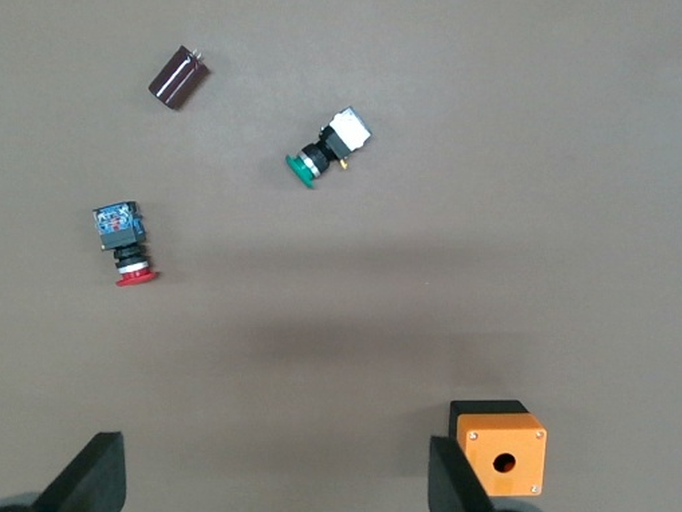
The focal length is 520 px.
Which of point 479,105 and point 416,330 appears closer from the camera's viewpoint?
point 479,105

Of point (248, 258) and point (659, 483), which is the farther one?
point (659, 483)

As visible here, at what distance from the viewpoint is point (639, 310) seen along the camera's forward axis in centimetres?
54.8

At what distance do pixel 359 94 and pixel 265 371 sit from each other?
29.5 centimetres

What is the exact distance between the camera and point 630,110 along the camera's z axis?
1.673 feet

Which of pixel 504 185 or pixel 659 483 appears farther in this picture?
pixel 659 483

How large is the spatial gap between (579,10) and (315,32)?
0.246 meters

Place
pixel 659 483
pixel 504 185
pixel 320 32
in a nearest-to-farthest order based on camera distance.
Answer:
pixel 320 32
pixel 504 185
pixel 659 483

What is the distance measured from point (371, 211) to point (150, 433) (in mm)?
335

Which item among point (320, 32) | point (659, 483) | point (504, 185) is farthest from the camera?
point (659, 483)

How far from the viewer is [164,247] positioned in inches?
20.19

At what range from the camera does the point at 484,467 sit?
0.511 metres

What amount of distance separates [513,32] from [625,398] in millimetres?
396

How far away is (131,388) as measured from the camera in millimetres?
538

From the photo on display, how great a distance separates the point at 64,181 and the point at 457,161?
385mm

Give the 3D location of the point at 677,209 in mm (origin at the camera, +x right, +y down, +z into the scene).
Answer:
(335, -46, 530)

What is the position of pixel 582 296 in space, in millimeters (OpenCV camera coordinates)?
(247, 42, 543)

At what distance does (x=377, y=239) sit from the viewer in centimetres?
52.1

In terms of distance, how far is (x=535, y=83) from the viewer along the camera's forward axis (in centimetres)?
50.1

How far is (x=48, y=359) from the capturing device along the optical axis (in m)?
0.528

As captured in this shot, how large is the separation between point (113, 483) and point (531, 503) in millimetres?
563

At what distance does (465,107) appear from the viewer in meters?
0.502

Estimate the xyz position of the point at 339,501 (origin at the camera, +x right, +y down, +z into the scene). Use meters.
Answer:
(-0.002, 0.273, 0.573)
